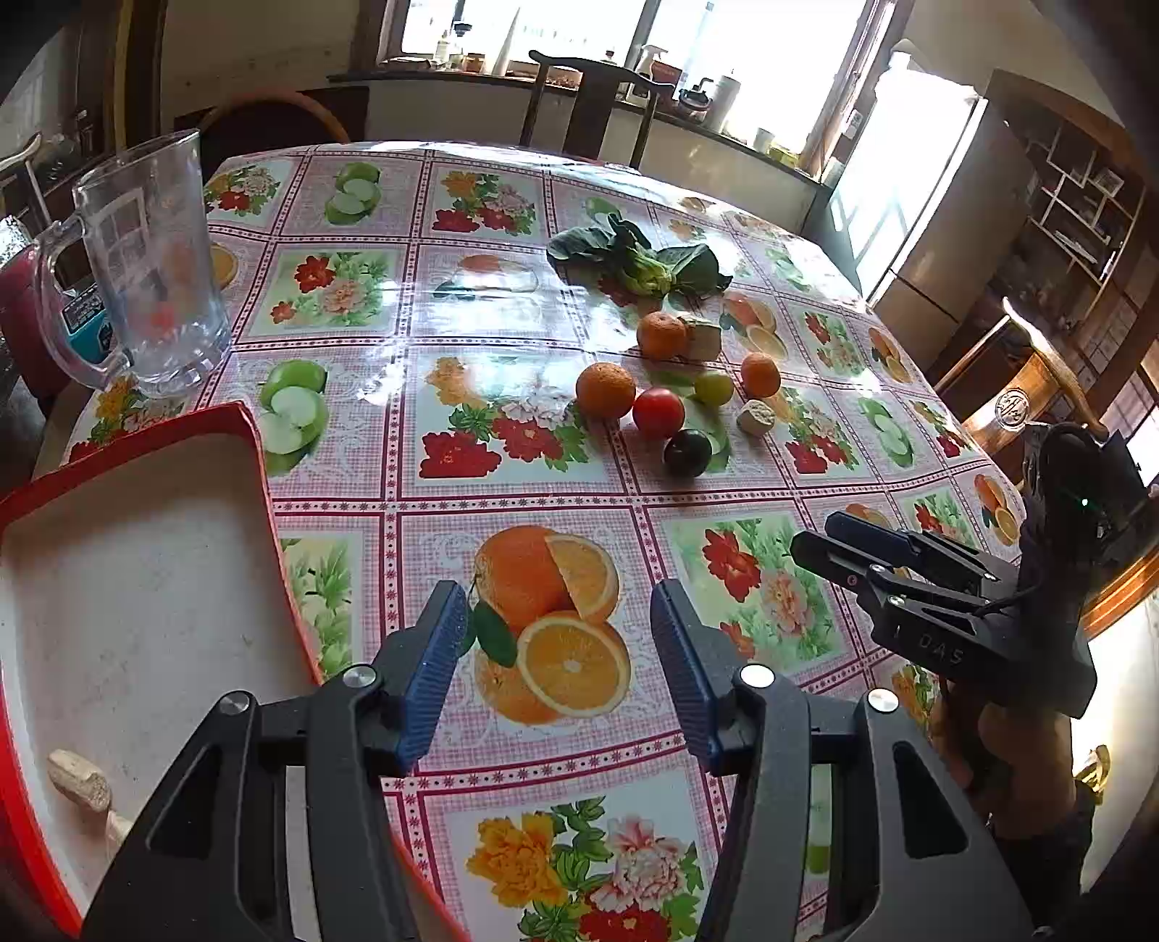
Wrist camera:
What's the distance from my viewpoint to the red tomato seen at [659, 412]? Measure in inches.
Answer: 9.8 inches.
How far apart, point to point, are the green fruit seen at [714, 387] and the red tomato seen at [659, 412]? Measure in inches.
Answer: Close to 2.6 inches.
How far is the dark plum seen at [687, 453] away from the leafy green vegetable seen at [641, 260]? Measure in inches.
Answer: About 7.8 inches.
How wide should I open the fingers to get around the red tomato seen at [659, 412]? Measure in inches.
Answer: roughly 1.2 inches
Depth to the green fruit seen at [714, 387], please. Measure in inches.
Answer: It's 11.2 inches away.
